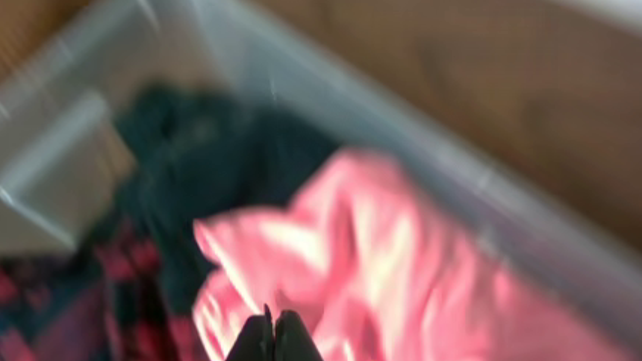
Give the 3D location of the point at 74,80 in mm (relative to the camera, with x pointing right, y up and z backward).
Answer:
(-154, 63, -284)

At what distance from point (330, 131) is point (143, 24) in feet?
0.479

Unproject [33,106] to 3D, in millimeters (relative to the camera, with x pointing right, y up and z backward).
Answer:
(-176, 45, -274)

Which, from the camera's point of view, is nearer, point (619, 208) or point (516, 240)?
point (516, 240)

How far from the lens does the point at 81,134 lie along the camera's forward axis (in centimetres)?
30.5

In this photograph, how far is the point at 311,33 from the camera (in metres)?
0.425

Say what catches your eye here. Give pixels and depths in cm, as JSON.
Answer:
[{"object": "pink garment", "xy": [424, 310], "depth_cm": 20.4}]

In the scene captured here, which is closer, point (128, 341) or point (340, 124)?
point (128, 341)

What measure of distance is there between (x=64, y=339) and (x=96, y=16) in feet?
0.616

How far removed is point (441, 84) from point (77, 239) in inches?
11.90

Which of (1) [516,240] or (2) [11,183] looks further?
(2) [11,183]

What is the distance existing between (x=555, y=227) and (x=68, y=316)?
8.78 inches

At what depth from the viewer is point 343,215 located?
219mm

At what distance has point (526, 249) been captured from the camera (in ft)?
0.667

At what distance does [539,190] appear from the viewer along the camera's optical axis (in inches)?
13.28

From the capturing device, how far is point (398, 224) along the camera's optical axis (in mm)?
215

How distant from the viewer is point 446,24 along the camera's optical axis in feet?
1.331

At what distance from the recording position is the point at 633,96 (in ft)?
1.164
